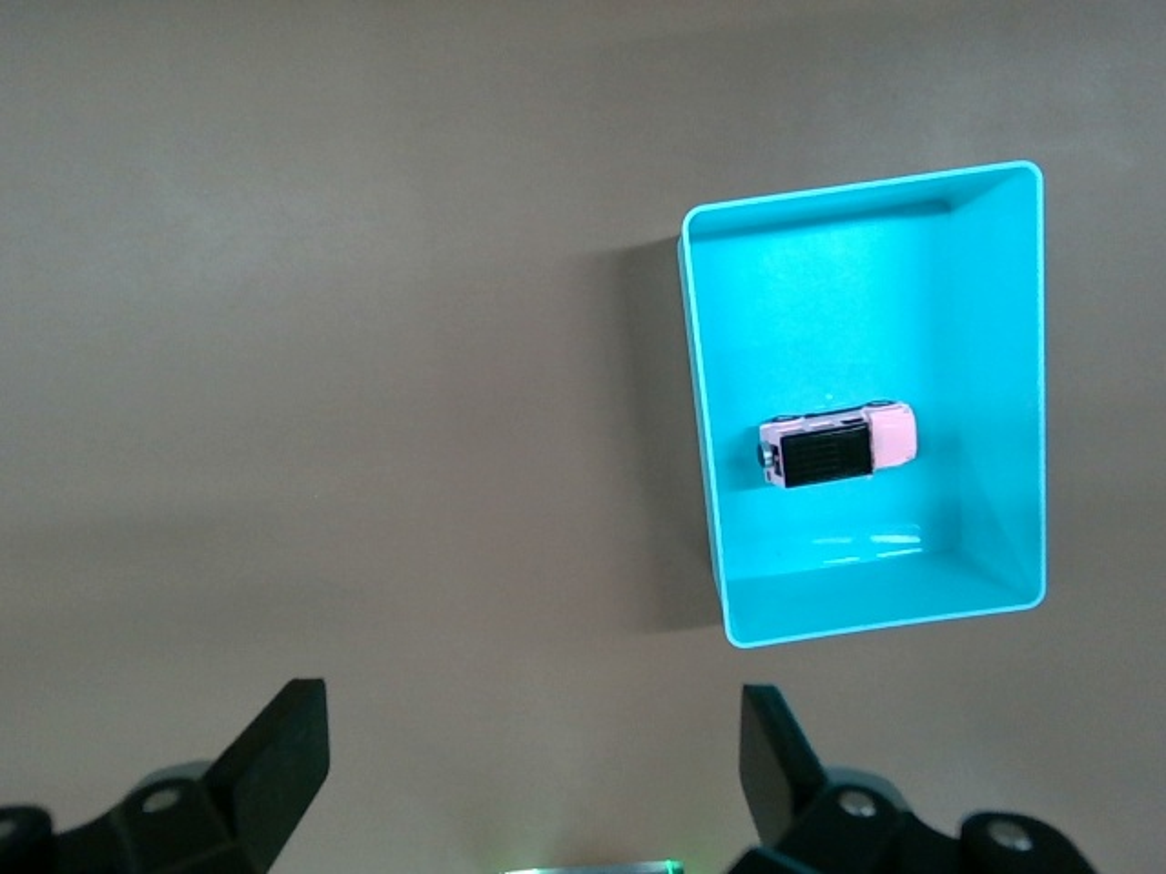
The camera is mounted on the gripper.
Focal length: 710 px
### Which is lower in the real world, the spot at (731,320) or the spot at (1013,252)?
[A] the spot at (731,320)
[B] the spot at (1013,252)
A

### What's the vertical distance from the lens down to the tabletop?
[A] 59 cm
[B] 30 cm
A

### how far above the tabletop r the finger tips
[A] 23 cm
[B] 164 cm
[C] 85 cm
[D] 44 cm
D

